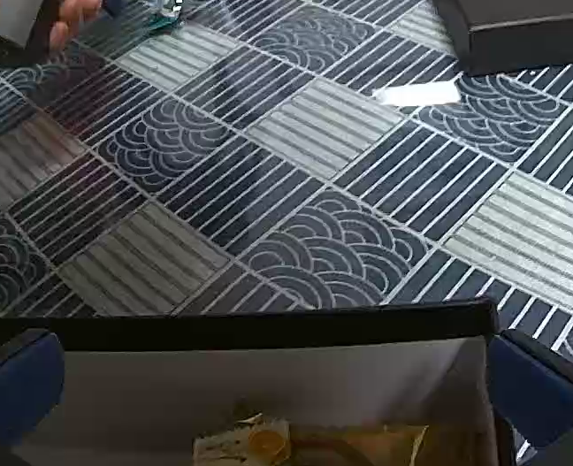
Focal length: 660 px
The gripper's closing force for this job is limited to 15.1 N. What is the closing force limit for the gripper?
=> The gripper's closing force is limited to 15.1 N.
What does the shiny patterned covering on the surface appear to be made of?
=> Glossy plastic or vinyl
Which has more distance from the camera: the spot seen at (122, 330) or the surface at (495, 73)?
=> The surface at (495, 73)
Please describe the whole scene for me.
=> A dark-rimmed container with a pale inner wall sits in the foreground with a shiny gold-coloured item inside it, and blue gripper tips show at both sides. Behind it is a glossy surface with a diamond layout of striped and scalloped patches. A dark object stands at the top right, and part of a hand is visible at the top left.
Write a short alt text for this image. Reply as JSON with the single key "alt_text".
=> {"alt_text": "Wrist camera view of a dark-rimmed open container holding a gold-coloured packet, on a surface patterned with stripes and scallops."}
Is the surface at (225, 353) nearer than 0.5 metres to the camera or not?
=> Yes
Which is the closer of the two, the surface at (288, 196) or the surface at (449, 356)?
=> The surface at (449, 356)
